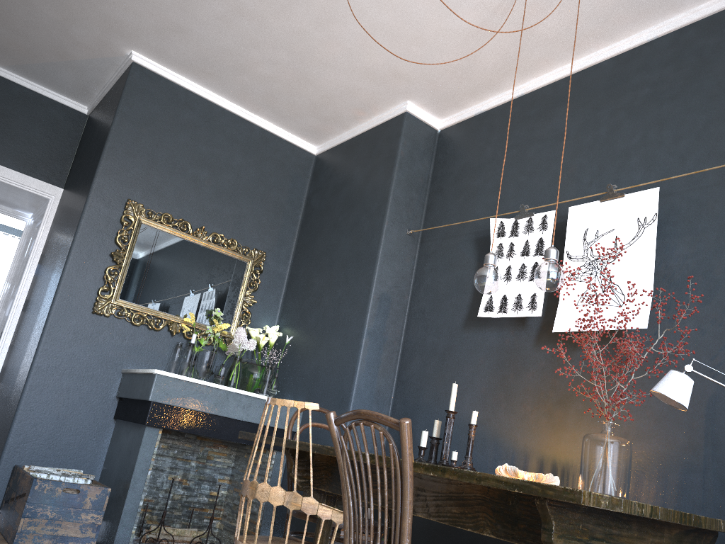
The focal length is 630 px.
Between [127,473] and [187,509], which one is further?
[187,509]

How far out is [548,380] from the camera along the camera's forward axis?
298 centimetres

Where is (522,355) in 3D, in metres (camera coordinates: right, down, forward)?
(0.80, 0.37, 3.14)

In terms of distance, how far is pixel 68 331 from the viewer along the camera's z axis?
149 inches

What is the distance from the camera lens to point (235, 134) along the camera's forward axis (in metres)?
4.61

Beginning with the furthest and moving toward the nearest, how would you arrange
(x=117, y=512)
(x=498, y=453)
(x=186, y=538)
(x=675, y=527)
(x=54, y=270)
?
(x=54, y=270) → (x=186, y=538) → (x=117, y=512) → (x=498, y=453) → (x=675, y=527)

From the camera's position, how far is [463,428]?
3300 millimetres

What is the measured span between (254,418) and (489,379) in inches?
57.1

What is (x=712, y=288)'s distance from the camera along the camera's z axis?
8.21ft

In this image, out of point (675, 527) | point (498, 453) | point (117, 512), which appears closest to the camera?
point (675, 527)

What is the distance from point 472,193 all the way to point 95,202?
2355 mm

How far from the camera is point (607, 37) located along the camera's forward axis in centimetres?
324

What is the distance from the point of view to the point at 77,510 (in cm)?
316

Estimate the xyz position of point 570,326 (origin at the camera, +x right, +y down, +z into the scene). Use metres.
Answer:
(0.94, 0.20, 2.83)

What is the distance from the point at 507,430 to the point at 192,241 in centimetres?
244

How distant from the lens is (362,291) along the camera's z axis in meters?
3.90

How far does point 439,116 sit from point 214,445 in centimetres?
268

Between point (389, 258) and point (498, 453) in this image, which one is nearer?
point (498, 453)

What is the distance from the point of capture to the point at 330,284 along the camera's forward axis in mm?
4228

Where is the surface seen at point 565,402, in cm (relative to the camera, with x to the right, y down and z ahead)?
(93, 55, 287)

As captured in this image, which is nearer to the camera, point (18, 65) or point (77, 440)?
point (77, 440)

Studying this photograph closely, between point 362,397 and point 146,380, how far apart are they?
1.24 m

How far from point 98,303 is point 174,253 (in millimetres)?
590
